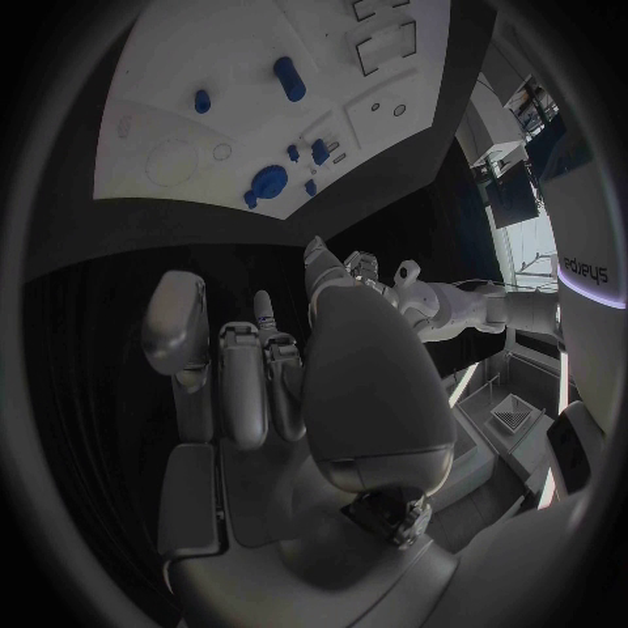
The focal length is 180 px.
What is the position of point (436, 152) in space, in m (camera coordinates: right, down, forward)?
(0.344, -0.351, 0.324)

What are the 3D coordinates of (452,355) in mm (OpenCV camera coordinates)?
(1108, 260, 1087)

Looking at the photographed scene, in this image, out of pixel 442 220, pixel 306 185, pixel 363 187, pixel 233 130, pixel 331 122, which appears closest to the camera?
pixel 233 130

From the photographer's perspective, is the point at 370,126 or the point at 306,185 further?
the point at 306,185

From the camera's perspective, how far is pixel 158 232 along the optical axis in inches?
8.74

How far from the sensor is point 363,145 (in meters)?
0.254

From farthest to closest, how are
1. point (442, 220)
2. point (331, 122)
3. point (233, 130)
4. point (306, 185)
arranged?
point (442, 220) > point (306, 185) > point (331, 122) > point (233, 130)

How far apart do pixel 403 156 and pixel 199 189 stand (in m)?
0.438

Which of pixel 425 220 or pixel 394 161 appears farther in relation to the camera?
pixel 425 220

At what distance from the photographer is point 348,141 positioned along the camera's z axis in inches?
9.19

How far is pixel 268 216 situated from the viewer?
1.266ft

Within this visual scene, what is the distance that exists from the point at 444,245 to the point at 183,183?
4.962 ft

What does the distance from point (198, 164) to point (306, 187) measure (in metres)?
0.213

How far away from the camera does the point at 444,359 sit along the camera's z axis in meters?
1.115

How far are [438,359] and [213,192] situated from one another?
1.530 meters

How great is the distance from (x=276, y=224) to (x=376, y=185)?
0.303 meters

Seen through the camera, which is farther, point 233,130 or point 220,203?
point 220,203

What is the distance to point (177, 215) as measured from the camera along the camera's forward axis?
21.8 cm

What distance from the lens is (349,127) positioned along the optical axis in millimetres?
206

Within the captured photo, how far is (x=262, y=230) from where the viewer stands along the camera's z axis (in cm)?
43.9

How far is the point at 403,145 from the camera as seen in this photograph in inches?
11.13

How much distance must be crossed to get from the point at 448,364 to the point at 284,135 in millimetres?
1542

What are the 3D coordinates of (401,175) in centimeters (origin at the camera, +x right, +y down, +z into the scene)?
(27.4, -33.2, 42.4)
